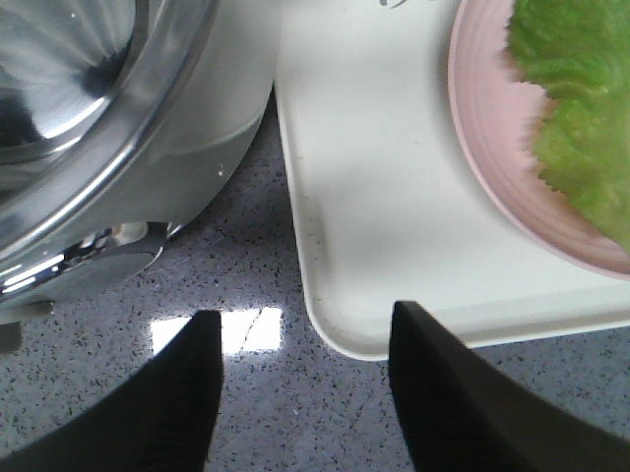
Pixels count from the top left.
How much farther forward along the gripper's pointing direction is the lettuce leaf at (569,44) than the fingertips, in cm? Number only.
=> 14.6
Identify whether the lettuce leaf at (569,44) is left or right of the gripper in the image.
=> right
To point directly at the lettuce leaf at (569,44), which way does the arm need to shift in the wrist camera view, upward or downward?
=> up
